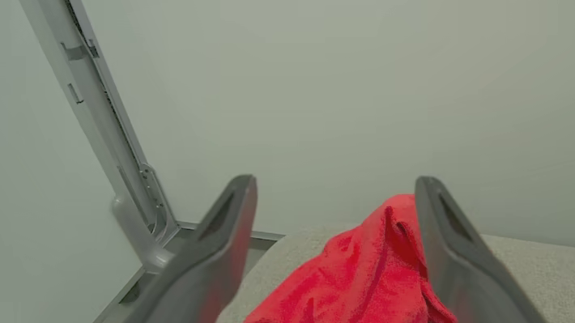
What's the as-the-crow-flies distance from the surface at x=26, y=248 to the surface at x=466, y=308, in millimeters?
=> 693 millimetres
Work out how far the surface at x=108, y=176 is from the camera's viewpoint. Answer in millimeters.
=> 749 millimetres
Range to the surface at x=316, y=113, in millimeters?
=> 652 millimetres
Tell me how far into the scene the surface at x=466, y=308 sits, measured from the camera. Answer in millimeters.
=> 71 millimetres
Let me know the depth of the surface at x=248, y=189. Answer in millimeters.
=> 98 millimetres
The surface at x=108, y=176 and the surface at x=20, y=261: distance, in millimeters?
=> 199 millimetres
